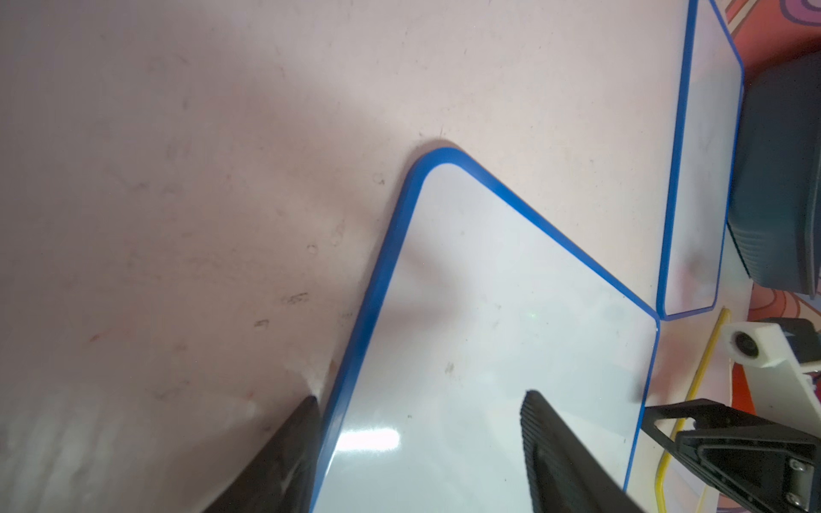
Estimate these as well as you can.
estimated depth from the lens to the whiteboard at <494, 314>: 14.2 centimeters
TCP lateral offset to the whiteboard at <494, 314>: 4.1 centimeters right
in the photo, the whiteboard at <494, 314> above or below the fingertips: above
